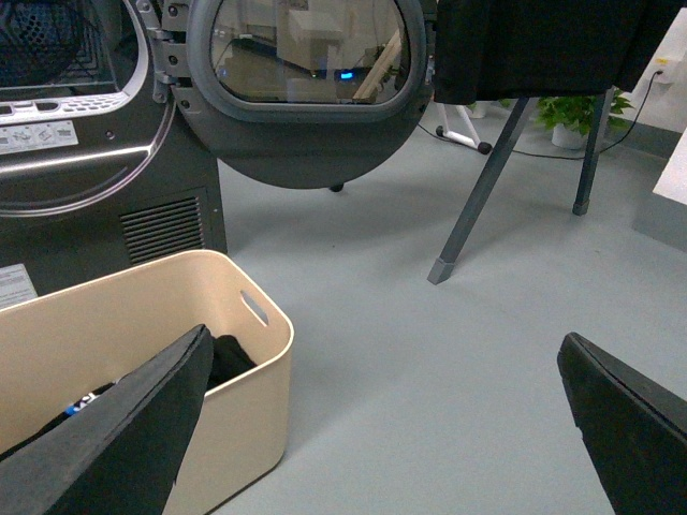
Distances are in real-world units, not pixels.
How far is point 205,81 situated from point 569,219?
1.25 m

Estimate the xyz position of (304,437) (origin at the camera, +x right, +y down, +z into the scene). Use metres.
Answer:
(-0.060, 0.268, 0.660)

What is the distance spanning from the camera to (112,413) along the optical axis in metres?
0.07

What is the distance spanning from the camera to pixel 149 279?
0.61 m

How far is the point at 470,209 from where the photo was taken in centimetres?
103.1

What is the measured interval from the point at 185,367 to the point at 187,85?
83.0 centimetres

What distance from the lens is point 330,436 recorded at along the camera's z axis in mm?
664

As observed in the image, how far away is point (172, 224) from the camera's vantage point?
3.001 ft

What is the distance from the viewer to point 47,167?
0.76 metres

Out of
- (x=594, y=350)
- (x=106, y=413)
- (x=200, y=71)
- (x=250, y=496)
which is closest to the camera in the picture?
(x=106, y=413)

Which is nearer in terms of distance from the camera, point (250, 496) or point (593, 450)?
point (593, 450)

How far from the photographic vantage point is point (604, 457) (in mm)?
85

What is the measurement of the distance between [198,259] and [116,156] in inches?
13.05

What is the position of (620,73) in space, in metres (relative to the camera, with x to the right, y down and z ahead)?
(0.676, -0.464, 1.032)

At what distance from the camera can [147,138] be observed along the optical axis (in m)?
0.83

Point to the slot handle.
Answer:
[253,308]

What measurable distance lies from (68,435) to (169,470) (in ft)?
0.08

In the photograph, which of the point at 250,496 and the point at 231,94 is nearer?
the point at 250,496
